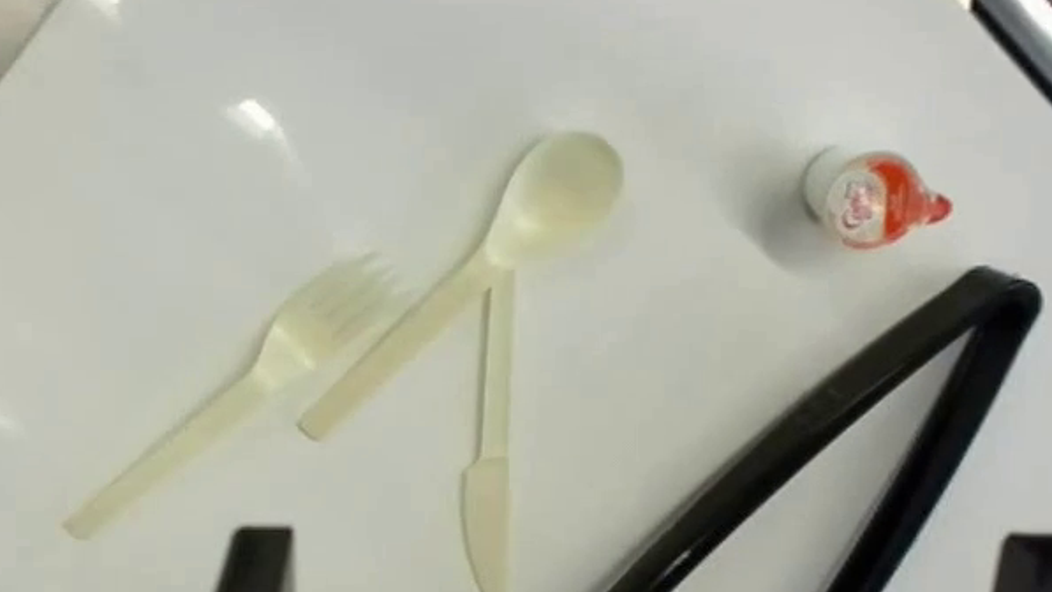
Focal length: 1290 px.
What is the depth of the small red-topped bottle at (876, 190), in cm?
43.5
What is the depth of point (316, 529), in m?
0.48
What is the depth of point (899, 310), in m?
0.49
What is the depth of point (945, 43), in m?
0.45
